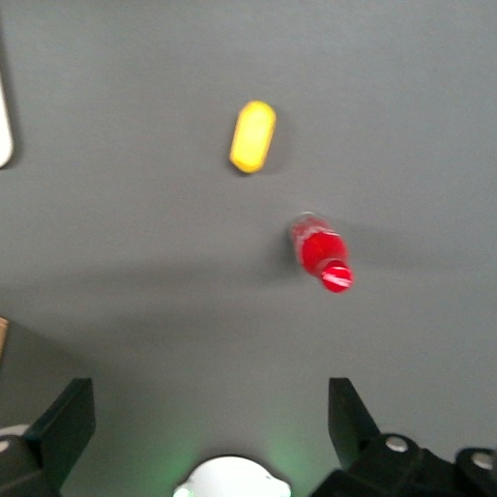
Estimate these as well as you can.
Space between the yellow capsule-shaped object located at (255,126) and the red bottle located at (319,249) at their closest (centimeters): 8.2
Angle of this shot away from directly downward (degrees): 17
